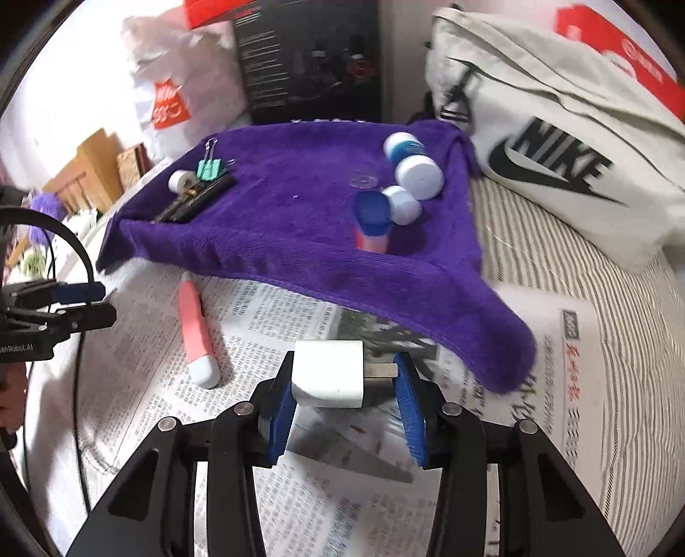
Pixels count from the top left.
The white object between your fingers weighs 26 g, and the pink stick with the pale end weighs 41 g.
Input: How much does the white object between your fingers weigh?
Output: The white object between my fingers weighs 26 g.
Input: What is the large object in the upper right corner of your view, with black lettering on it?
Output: A white Nike bag
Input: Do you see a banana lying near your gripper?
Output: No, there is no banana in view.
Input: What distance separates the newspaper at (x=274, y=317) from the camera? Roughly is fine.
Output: around 0.15 metres
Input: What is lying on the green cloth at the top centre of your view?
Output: The cloth is purple, not green; small bottles and a clip are on it.
